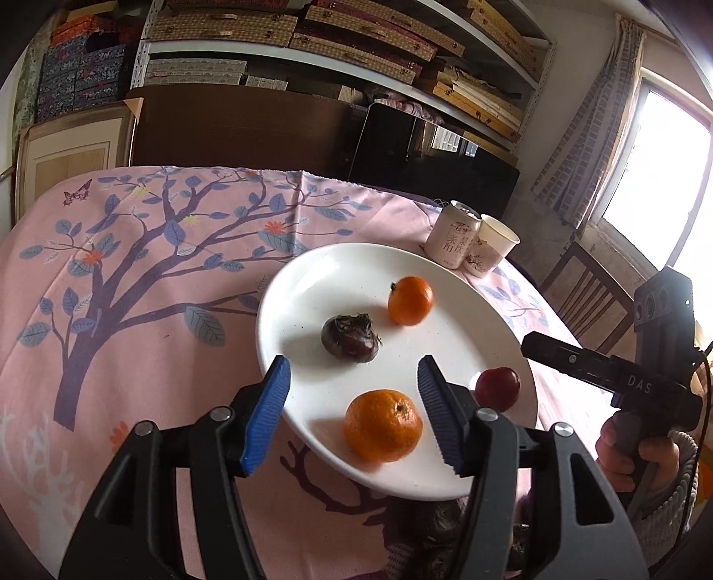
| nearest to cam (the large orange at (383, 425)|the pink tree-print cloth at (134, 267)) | The large orange. |
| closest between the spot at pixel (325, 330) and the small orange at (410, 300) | The spot at pixel (325, 330). |
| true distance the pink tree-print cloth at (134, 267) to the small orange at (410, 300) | 26.6cm. |
